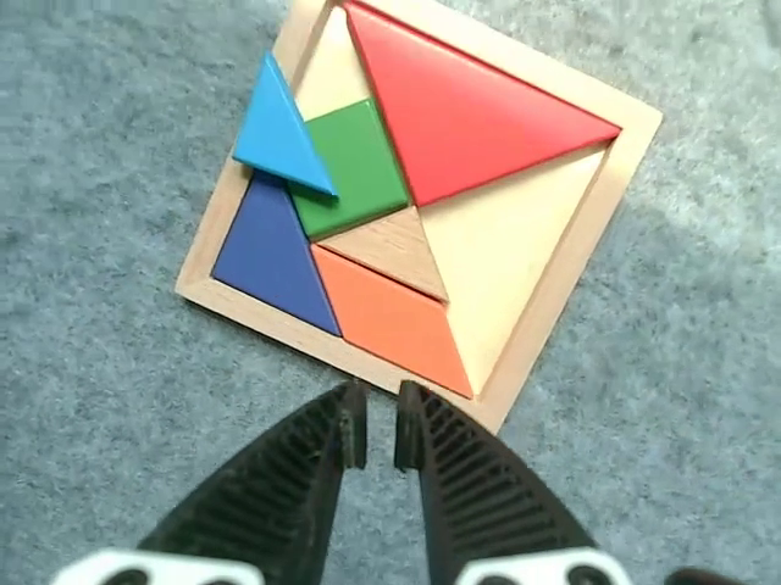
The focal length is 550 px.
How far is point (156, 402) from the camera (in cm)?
20.1
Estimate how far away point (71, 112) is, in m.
0.19
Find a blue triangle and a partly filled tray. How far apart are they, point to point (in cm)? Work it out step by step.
Blue triangle: pixel (277, 133), depth ≈ 16.8 cm
Partly filled tray: pixel (513, 262), depth ≈ 18.7 cm
Gap across the image ≈ 8.5 cm
Depth gap = 18.7 - 16.8 = 1.9 cm
Straight-line distance = √(gap across the image² + depth gap²) = √(8.5² + 1.9²) = 8.7 cm
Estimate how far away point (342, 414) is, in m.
0.11
